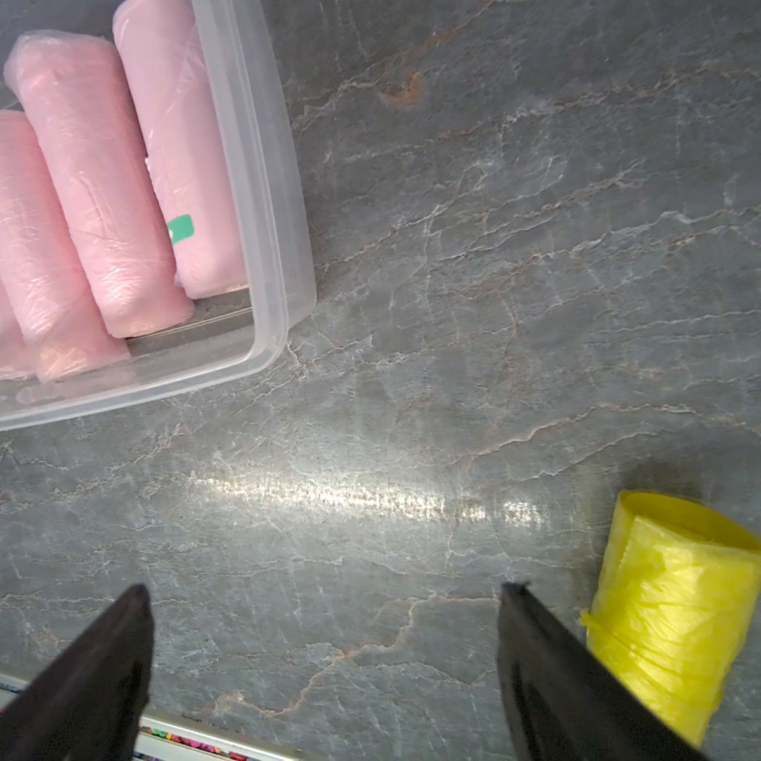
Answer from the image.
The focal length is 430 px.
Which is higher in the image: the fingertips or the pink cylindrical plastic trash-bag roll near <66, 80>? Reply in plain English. In the image, the pink cylindrical plastic trash-bag roll near <66, 80> appears higher than the fingertips.
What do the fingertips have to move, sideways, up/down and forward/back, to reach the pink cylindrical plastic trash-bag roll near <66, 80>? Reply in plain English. Reaching the pink cylindrical plastic trash-bag roll near <66, 80> means the fingers travel 12.4 cm to the left, 11.3 cm up and 17.6 cm forward.
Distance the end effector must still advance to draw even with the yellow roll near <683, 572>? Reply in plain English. Measured along the approach axis, the fingertips are short of the yellow roll near <683, 572> by 5.7 cm.
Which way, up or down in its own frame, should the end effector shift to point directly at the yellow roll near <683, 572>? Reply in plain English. To aim directly at the yellow roll near <683, 572>, the end effector must shift, in its own frame, down.
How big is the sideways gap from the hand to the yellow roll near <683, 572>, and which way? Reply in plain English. The left/right displacement of the yellow roll near <683, 572> relative to the tool tip is 14.4 cm to the right.
